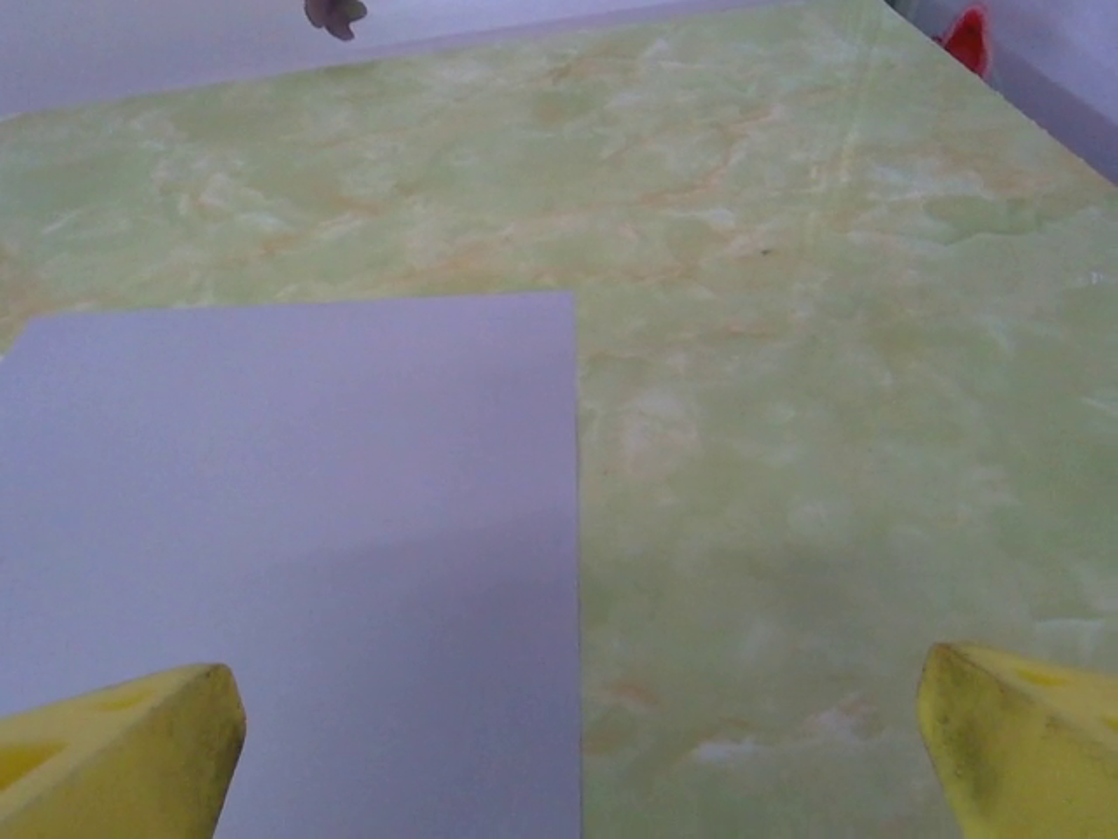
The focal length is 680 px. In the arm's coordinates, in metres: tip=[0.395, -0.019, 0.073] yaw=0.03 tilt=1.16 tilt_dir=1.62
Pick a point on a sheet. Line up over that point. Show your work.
Sheet: pixel (297, 525)
Spot straight below the gripper: (593, 795)
Offset right in the image ~ -0.077 m
Offset up in the image ~ 0.067 m
Image right, in the arm's axes = (cos(yaw), sin(yaw)) = (cos(0.03), sin(0.03)) = (1.000, 0.030)
Image up, in the arm's axes = (-sin(yaw), cos(yaw)) = (-0.030, 1.000)
Move = offset right * image right + offset up * image up = -0.077 * (1.000, 0.030) + 0.067 * (-0.030, 1.000) = (-0.079, 0.065) m
Target = tip + move = (0.395, -0.019) + (-0.079, 0.065) = (0.316, 0.046) m
Length of the move = sqrt((-0.079)**2 + 0.065**2) = 0.102 m
Already lined up (within 0.02 m)? 0.102 >= 0.02, so no
